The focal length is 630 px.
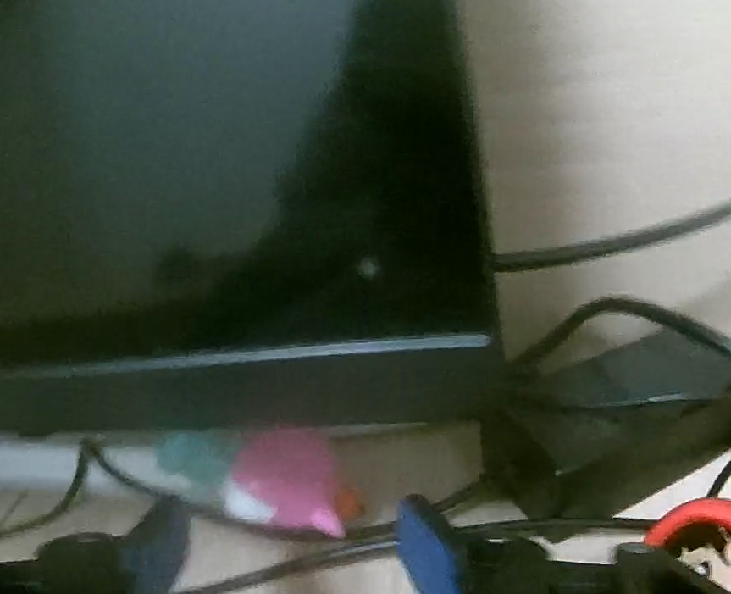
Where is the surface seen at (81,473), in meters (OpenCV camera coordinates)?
(-0.115, 0.071, 0.232)

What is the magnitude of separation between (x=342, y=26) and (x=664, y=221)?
18.5 centimetres

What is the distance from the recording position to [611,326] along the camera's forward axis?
24.7cm

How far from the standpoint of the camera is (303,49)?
0.106 metres

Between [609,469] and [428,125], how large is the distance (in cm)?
12.9

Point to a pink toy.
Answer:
(283, 482)

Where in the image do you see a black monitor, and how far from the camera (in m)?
(118, 133), 0.115 m

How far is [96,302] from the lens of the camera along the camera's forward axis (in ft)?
0.414

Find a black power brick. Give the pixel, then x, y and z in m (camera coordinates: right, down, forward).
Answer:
[627, 422], at (0.085, 0.038, 0.190)

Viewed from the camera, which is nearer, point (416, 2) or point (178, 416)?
point (416, 2)

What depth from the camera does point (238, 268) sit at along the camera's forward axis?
0.120 metres

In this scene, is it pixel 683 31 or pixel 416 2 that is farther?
pixel 683 31

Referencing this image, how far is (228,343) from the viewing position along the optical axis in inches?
4.87

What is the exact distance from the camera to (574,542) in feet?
0.594

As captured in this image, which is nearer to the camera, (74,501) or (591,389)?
(591,389)

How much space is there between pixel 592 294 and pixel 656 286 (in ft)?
0.094

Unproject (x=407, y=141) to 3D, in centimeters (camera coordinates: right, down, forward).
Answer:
(0.8, -2.7, 10.9)

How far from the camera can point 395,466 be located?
22.6cm

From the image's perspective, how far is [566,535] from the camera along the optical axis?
0.598 feet

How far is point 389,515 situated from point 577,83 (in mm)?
173
